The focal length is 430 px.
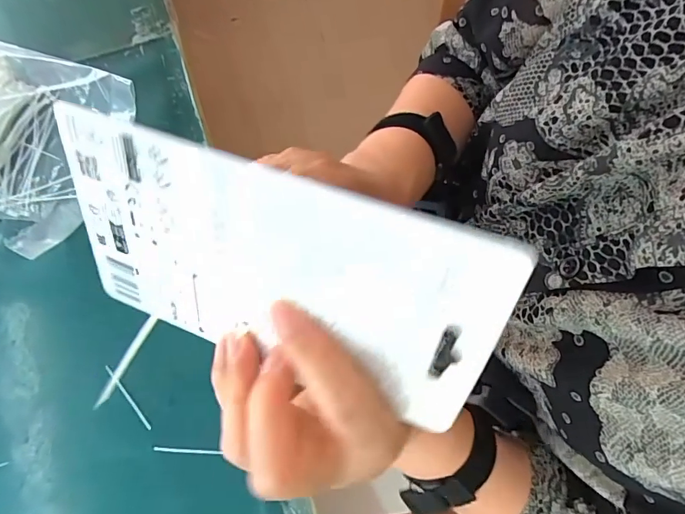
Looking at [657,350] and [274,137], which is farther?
[274,137]

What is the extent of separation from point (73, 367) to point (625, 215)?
0.42 m

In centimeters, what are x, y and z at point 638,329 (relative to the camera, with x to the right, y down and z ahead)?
(13.4, 3.3, 19.4)

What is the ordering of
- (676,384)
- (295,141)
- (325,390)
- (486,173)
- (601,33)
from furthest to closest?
(295,141) > (486,173) > (601,33) > (676,384) > (325,390)

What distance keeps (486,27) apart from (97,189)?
26.2 cm

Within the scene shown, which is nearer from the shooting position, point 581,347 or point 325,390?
point 325,390

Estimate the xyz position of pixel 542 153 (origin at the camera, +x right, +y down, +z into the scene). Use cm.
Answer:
(10.8, -5.6, 23.2)

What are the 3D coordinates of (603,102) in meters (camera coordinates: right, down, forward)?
(0.119, -0.070, 0.195)

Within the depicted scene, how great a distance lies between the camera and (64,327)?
0.38 metres

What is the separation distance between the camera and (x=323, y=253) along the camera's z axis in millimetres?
149

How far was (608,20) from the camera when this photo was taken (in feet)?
0.65

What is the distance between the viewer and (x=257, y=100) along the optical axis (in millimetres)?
2299

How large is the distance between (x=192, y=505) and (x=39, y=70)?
43.1 centimetres

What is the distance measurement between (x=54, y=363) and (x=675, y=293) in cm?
44.0

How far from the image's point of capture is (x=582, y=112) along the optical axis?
0.673ft

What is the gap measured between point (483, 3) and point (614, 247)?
0.20 meters

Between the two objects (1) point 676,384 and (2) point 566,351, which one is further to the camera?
(2) point 566,351

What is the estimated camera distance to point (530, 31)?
25.6cm

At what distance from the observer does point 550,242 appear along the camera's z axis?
0.24m

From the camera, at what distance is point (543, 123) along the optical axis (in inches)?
8.94

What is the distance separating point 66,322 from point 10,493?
13.7cm

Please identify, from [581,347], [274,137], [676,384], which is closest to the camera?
[676,384]

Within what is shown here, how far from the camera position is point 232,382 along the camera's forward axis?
0.18 m
